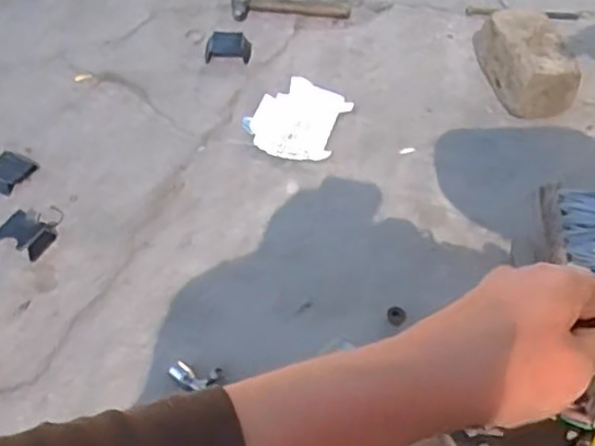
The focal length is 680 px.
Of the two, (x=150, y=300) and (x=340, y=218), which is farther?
(x=340, y=218)

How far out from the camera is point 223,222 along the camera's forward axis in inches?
43.14

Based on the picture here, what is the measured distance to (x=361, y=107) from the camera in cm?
123.7

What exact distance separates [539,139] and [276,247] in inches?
19.27

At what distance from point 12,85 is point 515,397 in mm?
1224

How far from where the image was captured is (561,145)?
116.8cm

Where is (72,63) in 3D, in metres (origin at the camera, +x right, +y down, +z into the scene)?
(-0.437, -0.309, 1.307)

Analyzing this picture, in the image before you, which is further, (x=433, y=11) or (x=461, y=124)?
(x=433, y=11)

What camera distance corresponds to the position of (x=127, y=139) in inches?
46.80

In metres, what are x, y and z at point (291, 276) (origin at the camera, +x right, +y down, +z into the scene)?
(-0.009, 0.080, 1.030)

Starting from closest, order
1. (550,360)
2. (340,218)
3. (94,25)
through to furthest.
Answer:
(550,360) → (340,218) → (94,25)

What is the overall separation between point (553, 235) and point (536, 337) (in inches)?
26.43

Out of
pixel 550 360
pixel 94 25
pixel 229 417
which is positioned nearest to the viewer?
pixel 229 417

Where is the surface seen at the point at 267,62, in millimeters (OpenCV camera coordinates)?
(-59, -311, 1325)

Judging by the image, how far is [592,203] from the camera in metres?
0.929

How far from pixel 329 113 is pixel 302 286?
0.359 m

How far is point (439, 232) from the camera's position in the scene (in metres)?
1.075

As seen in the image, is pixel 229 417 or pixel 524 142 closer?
pixel 229 417

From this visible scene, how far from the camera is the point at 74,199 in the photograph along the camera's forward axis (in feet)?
3.649

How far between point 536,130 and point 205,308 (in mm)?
644

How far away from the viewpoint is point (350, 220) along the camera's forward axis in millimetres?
1092

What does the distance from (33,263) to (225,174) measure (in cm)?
34.2

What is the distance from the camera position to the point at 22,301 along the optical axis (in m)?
0.992
